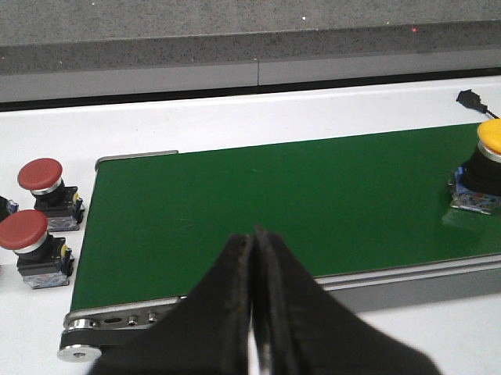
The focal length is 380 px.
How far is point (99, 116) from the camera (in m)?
0.523
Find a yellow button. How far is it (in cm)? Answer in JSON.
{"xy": [489, 129], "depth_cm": 30.3}
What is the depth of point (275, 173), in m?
0.358
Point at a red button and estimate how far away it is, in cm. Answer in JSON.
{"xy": [25, 226], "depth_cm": 30.9}
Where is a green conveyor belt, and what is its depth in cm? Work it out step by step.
Position in the image: (355, 203)
Edge pixels: (84, 236), (447, 187)
Size in the image = sqrt((447 - 84)^2 + (236 - 187)^2) = 366 px
Real size ≈ 31.3 cm
Distance = focal length * real size / size in the image = 380 * 31.3 / 366 = 32.5 cm
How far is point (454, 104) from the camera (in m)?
0.541
